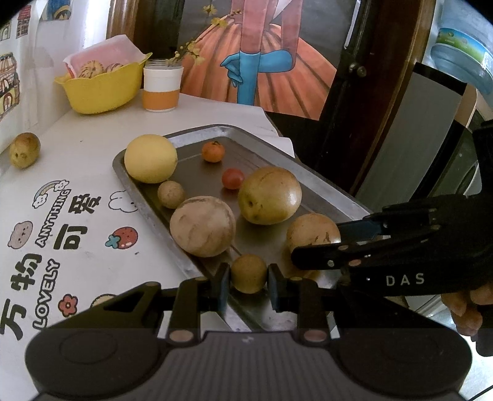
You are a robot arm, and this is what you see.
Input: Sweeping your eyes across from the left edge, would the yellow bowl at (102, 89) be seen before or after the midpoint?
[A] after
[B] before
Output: [B] before
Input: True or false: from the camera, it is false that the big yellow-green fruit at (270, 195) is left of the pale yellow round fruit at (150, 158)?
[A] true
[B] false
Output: [A] true
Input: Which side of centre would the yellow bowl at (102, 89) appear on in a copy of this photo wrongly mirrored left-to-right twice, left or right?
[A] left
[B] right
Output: [A] left
